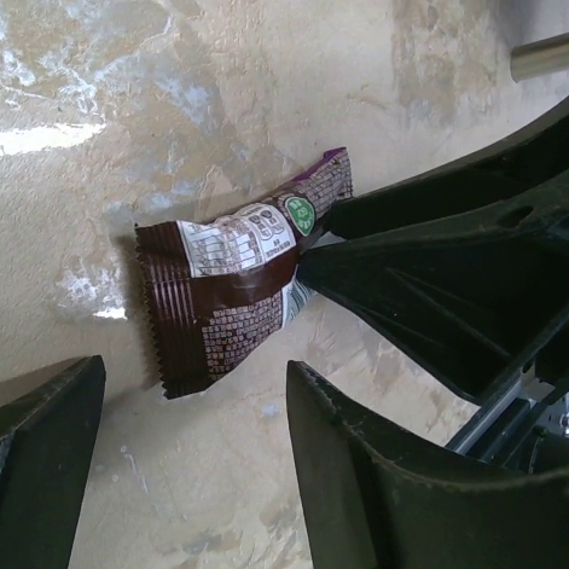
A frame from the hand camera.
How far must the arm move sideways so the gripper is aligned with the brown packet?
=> 1.0 centimeters to the right.
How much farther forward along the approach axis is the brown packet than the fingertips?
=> 2.3 centimeters.
